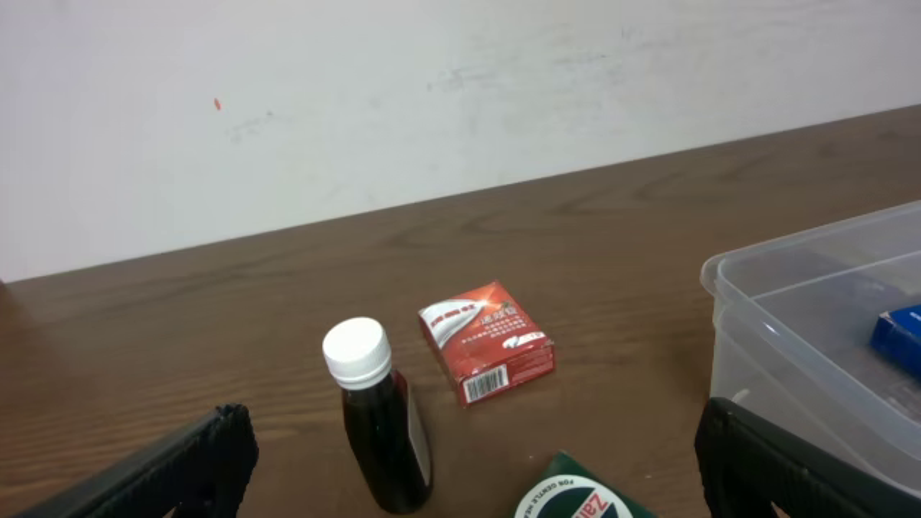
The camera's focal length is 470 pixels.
For grasp planning: is the width of the red box at pixel [491, 344] less than 120 millimeters? Yes or no?

Yes

The container at pixel [803, 288] is the destination. Which way should the red box at pixel [491, 344] be pushed: left or right?

Right

Horizontal direction for moving the container at pixel [803, 288] to the bottle? (left/right)

Left

